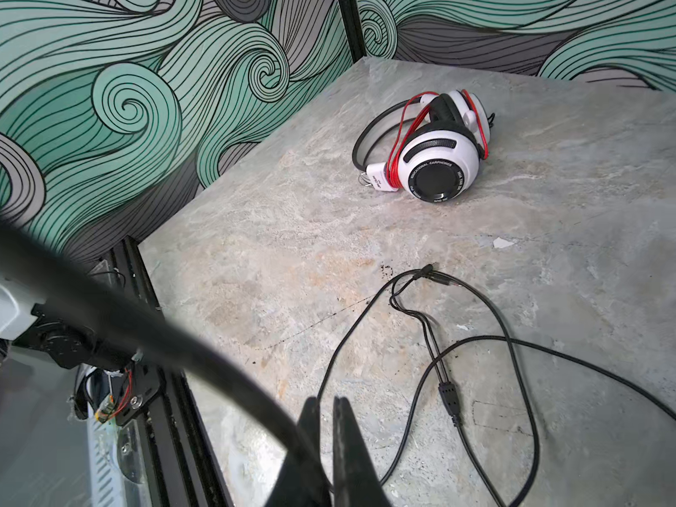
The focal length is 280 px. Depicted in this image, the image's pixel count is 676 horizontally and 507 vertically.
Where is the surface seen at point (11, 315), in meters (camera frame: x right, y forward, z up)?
(-0.346, 0.286, -0.062)

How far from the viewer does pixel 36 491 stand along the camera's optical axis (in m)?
0.36

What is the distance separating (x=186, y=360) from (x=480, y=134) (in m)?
0.39

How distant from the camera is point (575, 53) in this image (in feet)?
1.51

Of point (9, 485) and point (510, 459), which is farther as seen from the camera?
point (9, 485)

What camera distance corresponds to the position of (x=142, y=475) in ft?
0.23

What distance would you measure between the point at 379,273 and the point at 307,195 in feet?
0.70

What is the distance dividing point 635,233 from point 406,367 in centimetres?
27.4

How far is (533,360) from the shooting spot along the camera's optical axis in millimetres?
280

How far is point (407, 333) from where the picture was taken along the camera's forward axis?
328mm

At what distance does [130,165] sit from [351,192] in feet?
1.57

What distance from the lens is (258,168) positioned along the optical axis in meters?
0.62

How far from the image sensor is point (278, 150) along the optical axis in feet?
2.07

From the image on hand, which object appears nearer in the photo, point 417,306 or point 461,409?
point 461,409

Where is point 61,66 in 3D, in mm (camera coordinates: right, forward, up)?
(-467, 454, 295)

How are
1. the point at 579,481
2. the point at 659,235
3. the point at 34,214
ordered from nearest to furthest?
1. the point at 579,481
2. the point at 659,235
3. the point at 34,214

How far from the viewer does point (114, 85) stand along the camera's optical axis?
50.7cm
